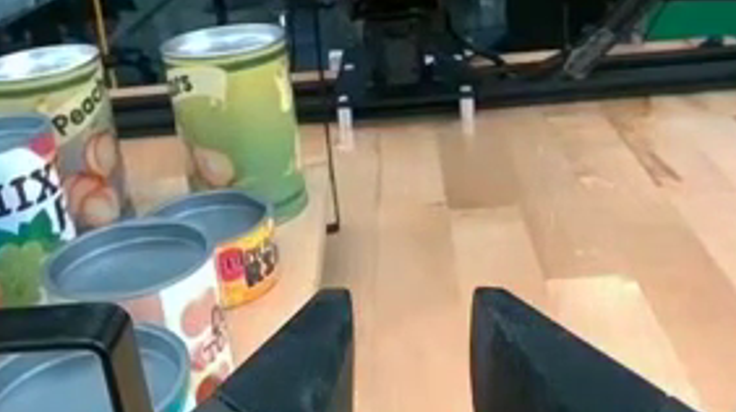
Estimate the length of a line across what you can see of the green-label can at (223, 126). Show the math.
Real size ≈ 6.0 cm
Opposite edges: (179, 133), (293, 117)
Apparent size = √((293 - 179)² + (133 - 117)²) = 115 px
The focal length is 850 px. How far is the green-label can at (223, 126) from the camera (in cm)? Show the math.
Distance from the camera = focal length · real size / apparent size = 850 · 6.0 / 115 = 44.3 cm
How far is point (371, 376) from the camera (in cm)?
39.8
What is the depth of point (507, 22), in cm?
112.6
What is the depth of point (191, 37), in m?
0.463
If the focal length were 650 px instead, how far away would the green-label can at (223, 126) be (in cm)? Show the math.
Distance from the camera = focal length · real size / apparent size = 650 · 6.0 / 115 = 33.9 cm
